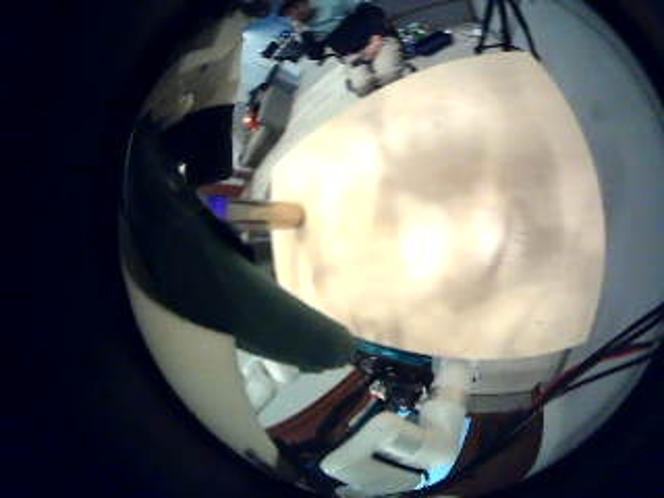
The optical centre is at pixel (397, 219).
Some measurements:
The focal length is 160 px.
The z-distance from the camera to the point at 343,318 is 18 inches.
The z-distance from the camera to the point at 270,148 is 93 inches.
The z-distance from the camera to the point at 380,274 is 15 inches.
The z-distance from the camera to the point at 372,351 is 18 inches.
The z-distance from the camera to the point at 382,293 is 15 inches.
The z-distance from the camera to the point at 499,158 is 11 inches.
